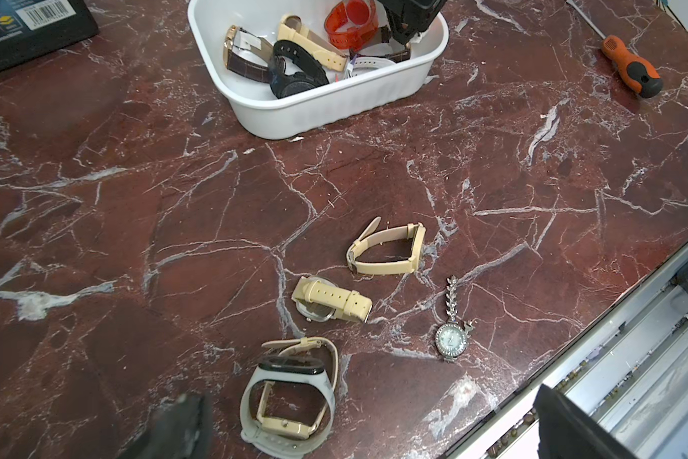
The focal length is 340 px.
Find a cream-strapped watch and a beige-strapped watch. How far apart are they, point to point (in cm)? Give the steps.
Cream-strapped watch: pixel (411, 231), depth ~ 31.2 cm
Beige-strapped watch: pixel (294, 31), depth ~ 36.6 cm
Offset in the image plane ~ 23.3 cm
Depth offset = 36.6 - 31.2 = 5.4 cm
Total distance = sqrt(offset in the image plane**2 + depth offset**2) = sqrt(23.3**2 + 5.4**2) = 23.9 cm
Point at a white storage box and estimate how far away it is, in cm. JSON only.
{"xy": [247, 0], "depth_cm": 36.5}
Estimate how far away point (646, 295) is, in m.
0.339
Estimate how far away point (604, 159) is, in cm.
40.6
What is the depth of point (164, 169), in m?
0.322
